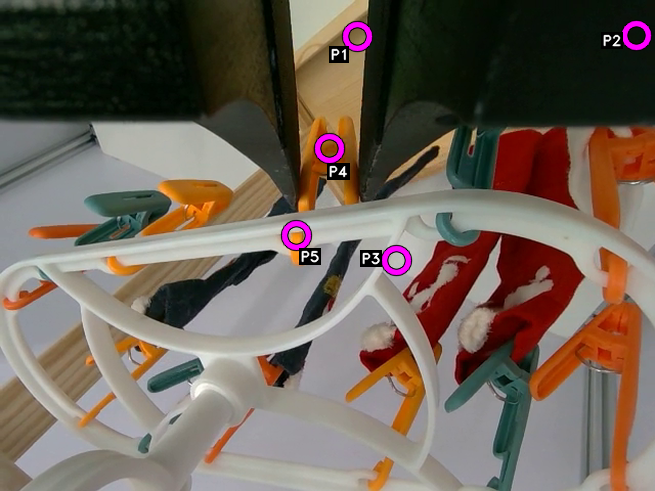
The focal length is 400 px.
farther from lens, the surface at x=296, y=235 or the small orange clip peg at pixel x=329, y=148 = the small orange clip peg at pixel x=329, y=148
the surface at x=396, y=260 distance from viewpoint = 75.1 cm
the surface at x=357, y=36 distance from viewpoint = 52.4 cm
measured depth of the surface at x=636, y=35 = 3.1 cm
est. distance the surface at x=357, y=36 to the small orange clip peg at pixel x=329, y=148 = 44.9 cm
